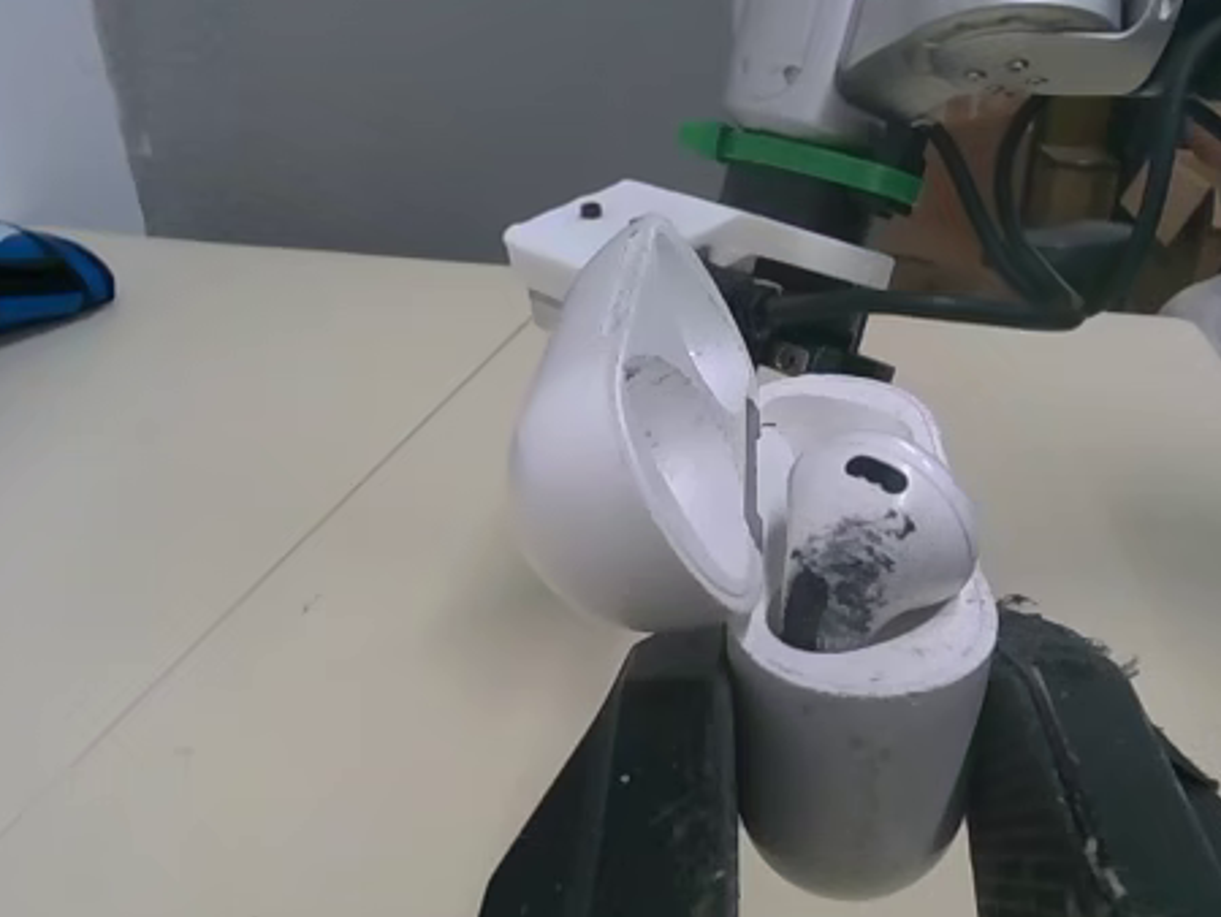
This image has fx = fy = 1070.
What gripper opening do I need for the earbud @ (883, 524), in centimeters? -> approximately 1.4 cm
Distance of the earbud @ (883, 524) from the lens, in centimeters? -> approximately 7.6 cm
